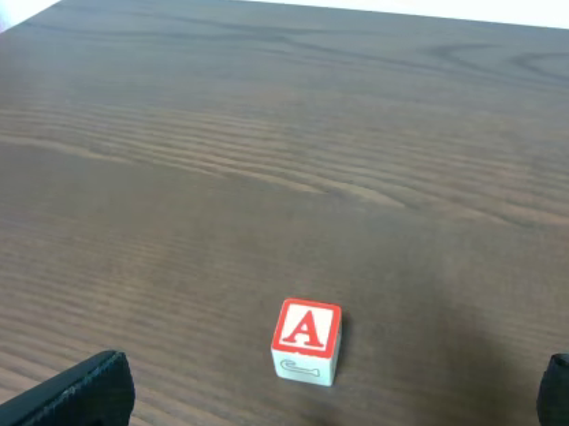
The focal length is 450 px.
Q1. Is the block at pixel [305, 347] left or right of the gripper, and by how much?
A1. 12 mm left

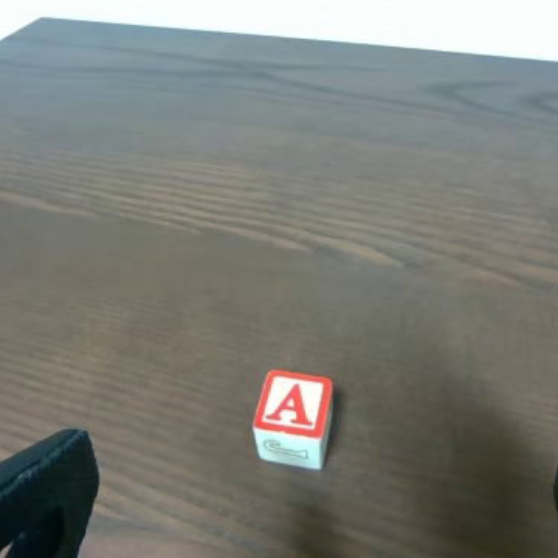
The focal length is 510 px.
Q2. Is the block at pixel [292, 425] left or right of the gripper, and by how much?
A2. 12 mm left

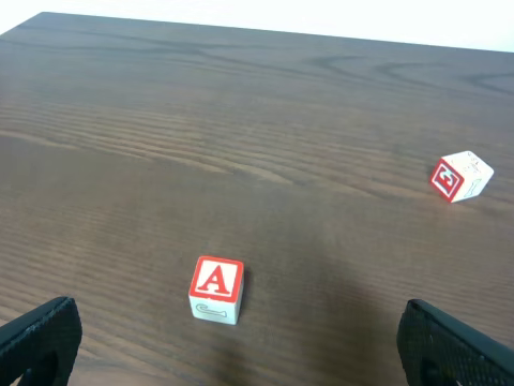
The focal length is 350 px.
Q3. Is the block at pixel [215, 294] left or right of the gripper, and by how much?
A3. 12 mm left

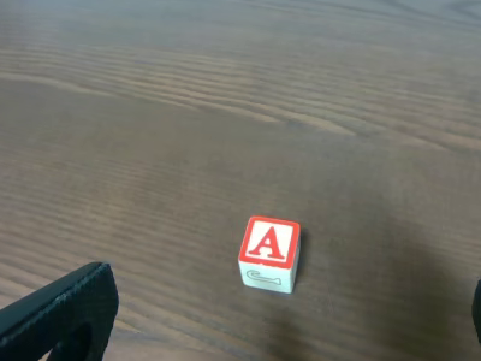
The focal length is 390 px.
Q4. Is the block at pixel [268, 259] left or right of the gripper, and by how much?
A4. 12 mm left

